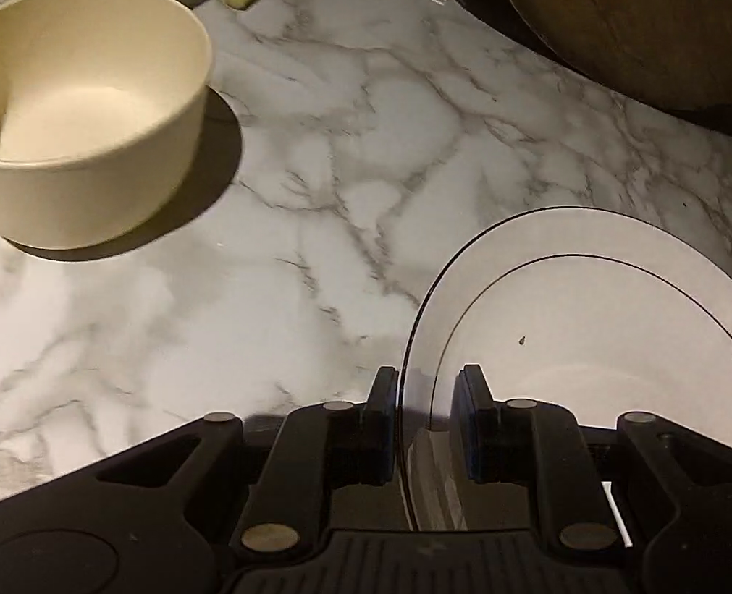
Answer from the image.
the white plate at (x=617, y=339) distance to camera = 20.4 cm
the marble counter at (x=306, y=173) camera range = 24.0 cm
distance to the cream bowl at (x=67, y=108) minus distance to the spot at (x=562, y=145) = -9.4 cm
